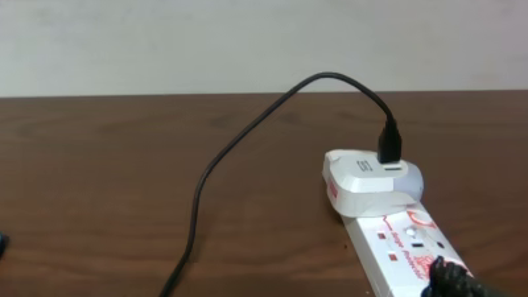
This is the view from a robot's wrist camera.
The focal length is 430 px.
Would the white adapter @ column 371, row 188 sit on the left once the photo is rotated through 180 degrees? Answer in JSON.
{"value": "yes"}
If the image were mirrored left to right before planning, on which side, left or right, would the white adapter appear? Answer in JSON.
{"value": "left"}
